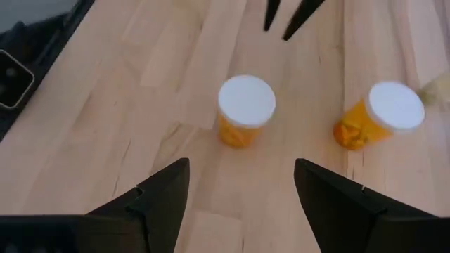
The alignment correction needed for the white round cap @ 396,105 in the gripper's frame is 13 centimeters right and 1 centimeter up.
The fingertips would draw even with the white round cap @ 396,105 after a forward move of 9 centimeters.
